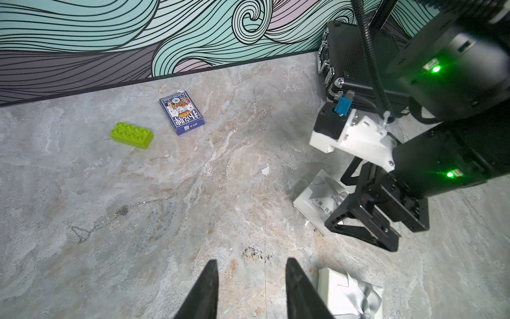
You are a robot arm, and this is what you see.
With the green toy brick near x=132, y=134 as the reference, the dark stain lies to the right in the picture.
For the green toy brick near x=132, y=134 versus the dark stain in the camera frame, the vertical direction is up.
